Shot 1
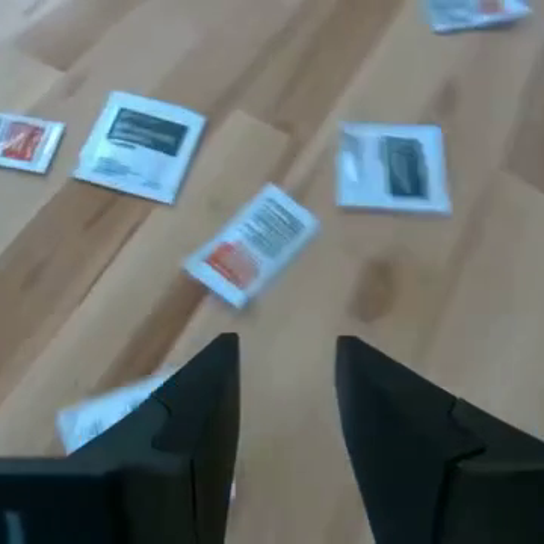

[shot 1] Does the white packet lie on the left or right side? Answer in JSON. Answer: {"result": "left"}
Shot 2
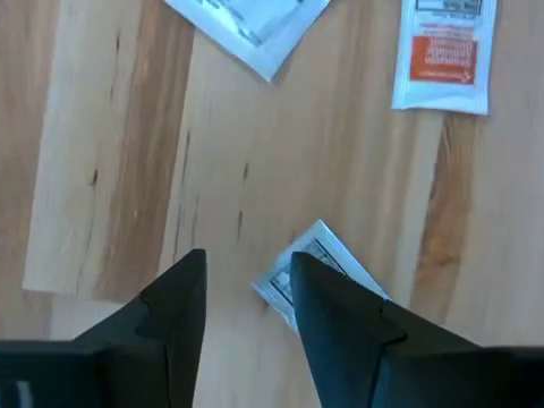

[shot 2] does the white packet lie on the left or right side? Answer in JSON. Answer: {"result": "right"}
